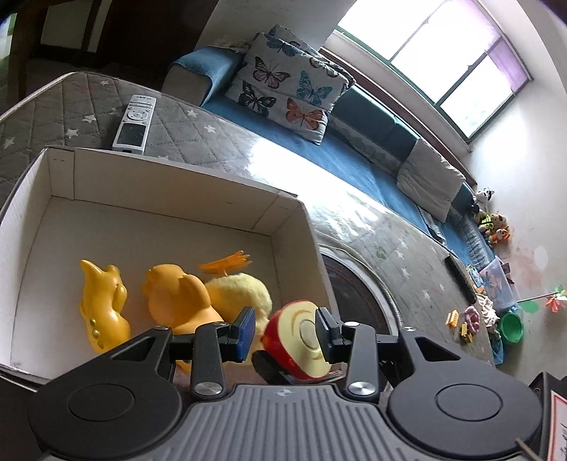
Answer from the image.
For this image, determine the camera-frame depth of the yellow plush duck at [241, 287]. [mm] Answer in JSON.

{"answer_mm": 198}

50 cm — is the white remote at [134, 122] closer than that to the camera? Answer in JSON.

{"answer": true}

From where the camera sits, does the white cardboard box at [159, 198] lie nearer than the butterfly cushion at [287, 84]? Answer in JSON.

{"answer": true}

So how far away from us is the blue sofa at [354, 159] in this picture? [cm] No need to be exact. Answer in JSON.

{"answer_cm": 160}

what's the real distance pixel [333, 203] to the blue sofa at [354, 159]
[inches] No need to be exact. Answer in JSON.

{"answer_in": 51}

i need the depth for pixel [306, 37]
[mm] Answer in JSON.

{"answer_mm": 1311}

